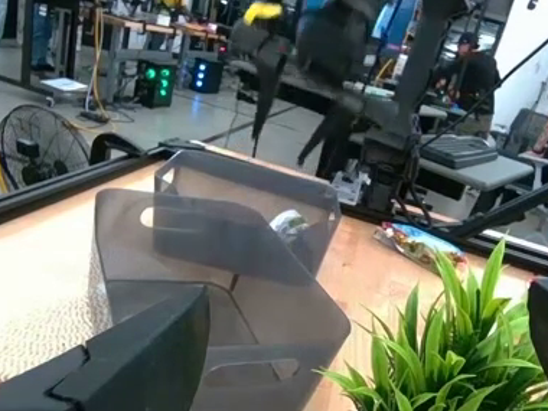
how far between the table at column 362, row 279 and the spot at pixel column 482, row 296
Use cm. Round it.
That's roughly 32 centimetres.
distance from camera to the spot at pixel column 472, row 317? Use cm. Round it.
Around 23 centimetres.
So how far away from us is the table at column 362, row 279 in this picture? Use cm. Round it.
Close to 55 centimetres.
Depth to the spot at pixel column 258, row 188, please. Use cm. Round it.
That's 59 centimetres.
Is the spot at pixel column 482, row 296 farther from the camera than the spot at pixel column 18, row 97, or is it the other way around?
The spot at pixel column 18, row 97 is more distant.
